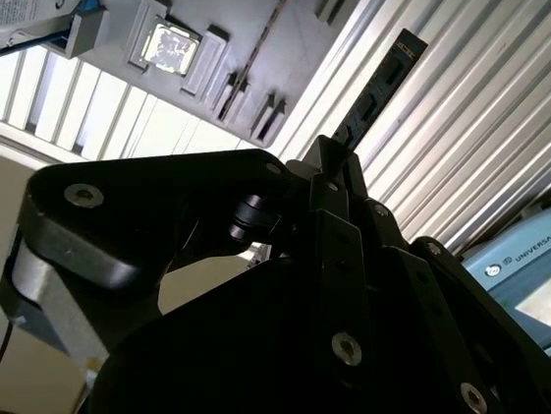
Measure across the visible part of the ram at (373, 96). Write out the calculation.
Actual size ~ 4.7 cm
Edge pixels: (342, 142), (416, 36)
Size in pixels = sqrt((416 - 342)**2 + (142 - 36)**2) = 129 px
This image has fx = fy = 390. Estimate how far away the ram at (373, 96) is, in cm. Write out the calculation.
Depth = focal length * actual size / size in pixels = 390 * 4.7 / 129 = 14.2 cm
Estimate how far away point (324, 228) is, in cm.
9.1
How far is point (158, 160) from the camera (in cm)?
9.0
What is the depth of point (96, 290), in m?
0.068
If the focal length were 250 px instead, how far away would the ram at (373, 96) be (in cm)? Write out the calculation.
Depth = focal length * actual size / size in pixels = 250 * 4.7 / 129 = 9.1 cm
